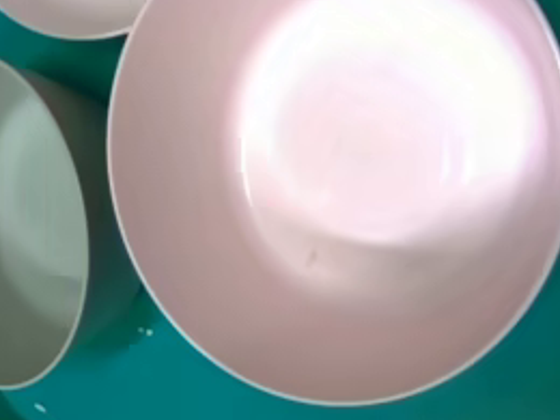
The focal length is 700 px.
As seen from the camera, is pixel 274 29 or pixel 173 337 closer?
pixel 274 29

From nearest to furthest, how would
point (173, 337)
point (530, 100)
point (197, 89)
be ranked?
point (530, 100) < point (197, 89) < point (173, 337)

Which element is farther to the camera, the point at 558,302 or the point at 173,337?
the point at 173,337

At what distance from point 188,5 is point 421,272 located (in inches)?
3.81

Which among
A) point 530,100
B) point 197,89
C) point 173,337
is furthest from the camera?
point 173,337

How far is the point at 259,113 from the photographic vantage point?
0.217 meters

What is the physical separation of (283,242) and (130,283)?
5.5cm

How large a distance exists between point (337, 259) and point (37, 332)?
132 millimetres

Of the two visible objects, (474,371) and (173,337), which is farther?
(173,337)

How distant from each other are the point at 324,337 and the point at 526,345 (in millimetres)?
54

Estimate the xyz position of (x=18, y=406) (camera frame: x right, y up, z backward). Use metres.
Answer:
(-0.122, -0.091, -0.310)

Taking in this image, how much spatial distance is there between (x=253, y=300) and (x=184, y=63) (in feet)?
0.235

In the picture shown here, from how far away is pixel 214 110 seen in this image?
0.211 m

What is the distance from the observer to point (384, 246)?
0.208m

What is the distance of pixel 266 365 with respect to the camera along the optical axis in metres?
0.188

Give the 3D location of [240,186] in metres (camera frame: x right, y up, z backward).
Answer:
(-0.013, 0.007, -0.221)

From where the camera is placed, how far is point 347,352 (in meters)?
0.191

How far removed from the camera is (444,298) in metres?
0.193

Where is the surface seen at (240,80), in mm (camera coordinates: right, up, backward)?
(-12, 38, -211)

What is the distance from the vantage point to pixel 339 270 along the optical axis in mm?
215

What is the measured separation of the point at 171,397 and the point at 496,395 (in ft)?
0.394

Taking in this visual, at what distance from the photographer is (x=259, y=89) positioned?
214 millimetres

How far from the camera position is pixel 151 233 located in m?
0.202
